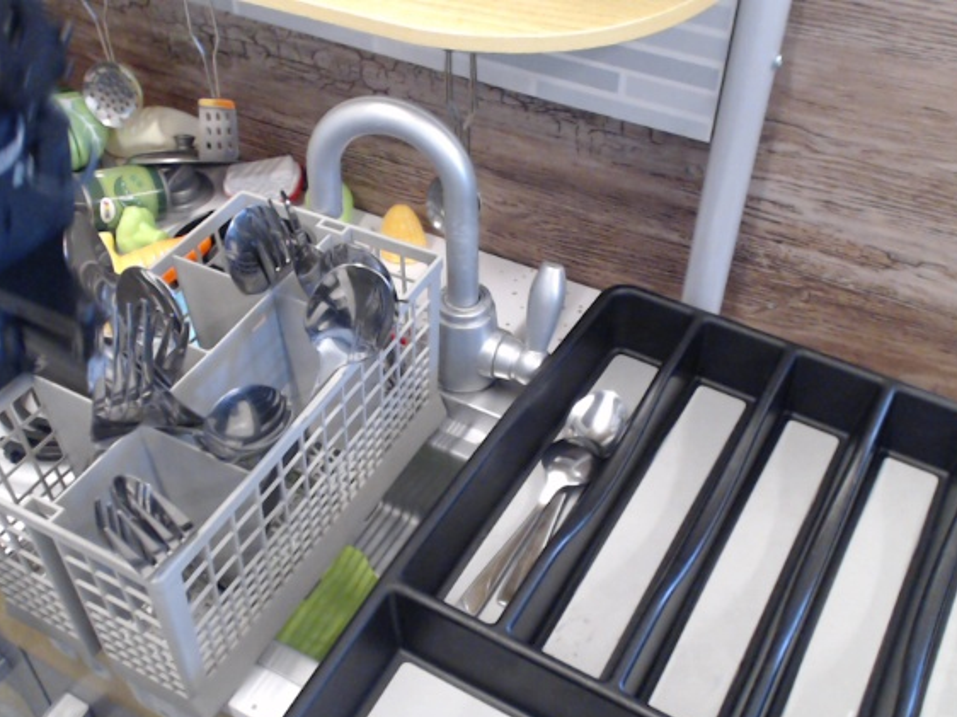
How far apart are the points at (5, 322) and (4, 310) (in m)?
0.005
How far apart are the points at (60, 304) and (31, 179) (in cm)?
3.9
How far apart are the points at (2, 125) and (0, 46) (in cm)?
3.7
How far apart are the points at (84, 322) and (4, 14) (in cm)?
9.7
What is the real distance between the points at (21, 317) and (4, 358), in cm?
1.6
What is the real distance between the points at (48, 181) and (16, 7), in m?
0.071
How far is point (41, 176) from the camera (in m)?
0.327
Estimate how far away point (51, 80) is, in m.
0.305
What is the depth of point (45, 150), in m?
0.322
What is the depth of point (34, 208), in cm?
33.2
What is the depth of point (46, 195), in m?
0.334
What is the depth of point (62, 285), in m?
0.336
